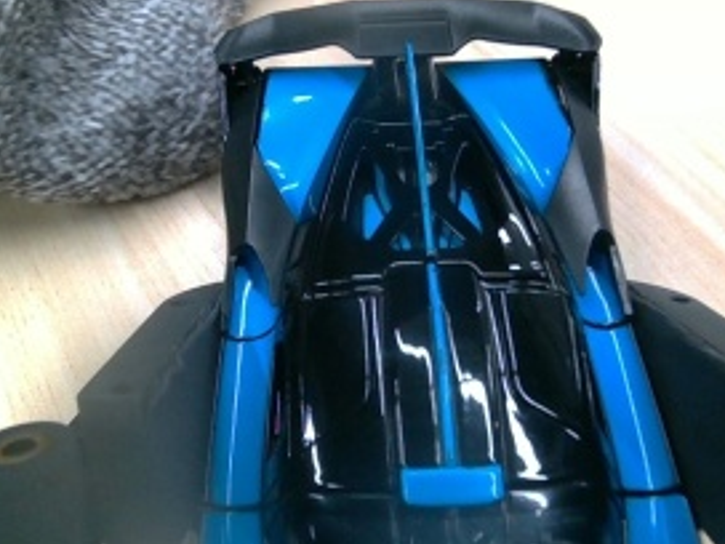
Input: Distance from the spot at (561, 204) to the blue toy car near (433, 329), in centimeters? Tell me briefly.
Output: The blue toy car near (433, 329) and the spot at (561, 204) are 2.7 cm apart.
Input: Distance from the spot at (286, 172) to the spot at (315, 54), in centimeters? Tell me briefly.
Output: The spot at (315, 54) and the spot at (286, 172) are 2.4 cm apart.
Input: Distance from the spot at (17, 129) to the spot at (417, 398), in centimeters? Tell me briefly.
Output: The spot at (417, 398) and the spot at (17, 129) are 9.7 cm apart.
Input: Distance from the spot at (499, 260) to the spot at (305, 201), in centimeters? Tell me briefly.
Output: The spot at (305, 201) and the spot at (499, 260) are 2.9 cm apart.
